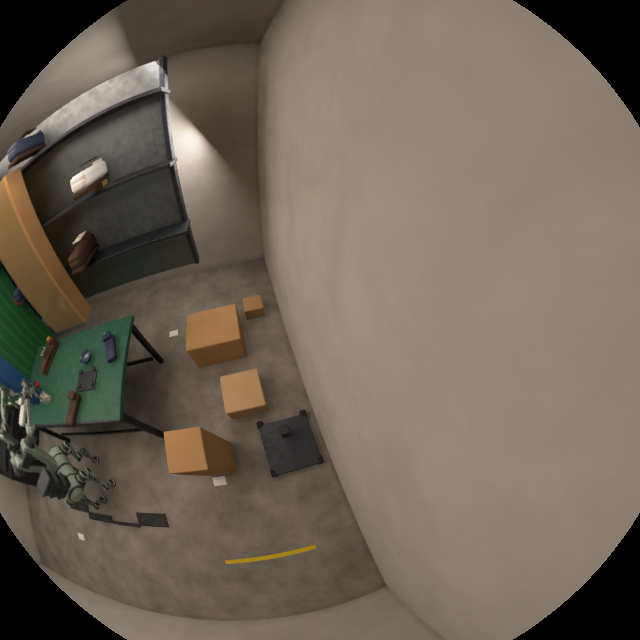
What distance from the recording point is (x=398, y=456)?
0.57 m

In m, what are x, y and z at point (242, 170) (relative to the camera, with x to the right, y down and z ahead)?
(-0.917, -1.768, 2.149)

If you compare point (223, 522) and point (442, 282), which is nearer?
point (442, 282)

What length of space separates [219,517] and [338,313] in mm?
1951

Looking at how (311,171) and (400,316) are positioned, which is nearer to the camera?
(400,316)

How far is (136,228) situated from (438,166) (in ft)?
6.75

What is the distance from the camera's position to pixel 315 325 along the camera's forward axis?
1.18 m

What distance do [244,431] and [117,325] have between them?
1510mm

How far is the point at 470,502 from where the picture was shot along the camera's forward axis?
0.919 ft

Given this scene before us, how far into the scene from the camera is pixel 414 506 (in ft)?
1.62

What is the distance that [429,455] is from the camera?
0.42m

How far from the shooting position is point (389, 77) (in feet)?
0.77

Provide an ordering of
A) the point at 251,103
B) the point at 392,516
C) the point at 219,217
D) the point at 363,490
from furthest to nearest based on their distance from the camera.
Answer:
the point at 219,217
the point at 251,103
the point at 363,490
the point at 392,516

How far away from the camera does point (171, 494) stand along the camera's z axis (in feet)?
4.13

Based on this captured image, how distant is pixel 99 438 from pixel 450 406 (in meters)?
3.05

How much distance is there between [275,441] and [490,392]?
5.969ft

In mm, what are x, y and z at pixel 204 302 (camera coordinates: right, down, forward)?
(-1488, -225, 2637)

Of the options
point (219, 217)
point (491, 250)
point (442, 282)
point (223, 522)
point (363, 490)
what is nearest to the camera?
point (491, 250)

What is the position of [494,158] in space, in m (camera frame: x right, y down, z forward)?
(0.213, -0.197, 0.164)

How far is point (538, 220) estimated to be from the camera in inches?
5.71

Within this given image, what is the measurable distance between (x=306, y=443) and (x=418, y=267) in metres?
1.78

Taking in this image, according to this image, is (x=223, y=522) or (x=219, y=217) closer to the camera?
(x=223, y=522)

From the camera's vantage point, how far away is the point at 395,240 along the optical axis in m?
0.41
